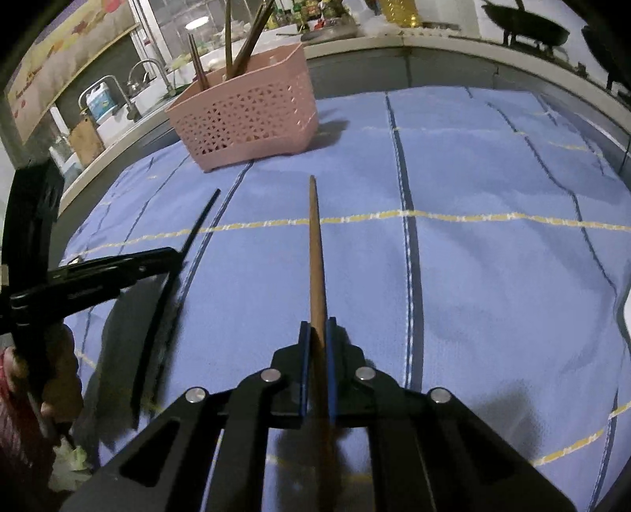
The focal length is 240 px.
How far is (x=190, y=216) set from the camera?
226 mm

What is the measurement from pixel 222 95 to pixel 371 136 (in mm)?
162

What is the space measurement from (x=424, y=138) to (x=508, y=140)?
0.342ft

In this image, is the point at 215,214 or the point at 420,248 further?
the point at 215,214

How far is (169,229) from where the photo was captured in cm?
22.5

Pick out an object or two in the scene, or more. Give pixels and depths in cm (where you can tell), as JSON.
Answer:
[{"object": "brown wooden chopstick", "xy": [315, 244], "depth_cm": 15.7}, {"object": "sink tap", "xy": [168, 80]}, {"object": "basket", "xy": [248, 118], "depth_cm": 20.7}]

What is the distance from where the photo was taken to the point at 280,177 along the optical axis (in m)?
0.218

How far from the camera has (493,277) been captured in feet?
0.374

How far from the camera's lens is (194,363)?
0.135 metres

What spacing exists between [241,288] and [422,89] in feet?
1.421

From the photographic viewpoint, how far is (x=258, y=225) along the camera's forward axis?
18.8 centimetres

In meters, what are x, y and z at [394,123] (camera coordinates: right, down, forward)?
(0.091, -0.173, 0.241)

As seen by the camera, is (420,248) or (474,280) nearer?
(474,280)

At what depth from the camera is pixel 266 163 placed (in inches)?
9.58

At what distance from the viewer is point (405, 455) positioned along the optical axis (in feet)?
0.141

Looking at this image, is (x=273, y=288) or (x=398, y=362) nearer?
(x=398, y=362)

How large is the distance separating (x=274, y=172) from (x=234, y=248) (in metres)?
0.095

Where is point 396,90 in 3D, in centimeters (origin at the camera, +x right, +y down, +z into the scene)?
(14.0, -32.0, 33.1)
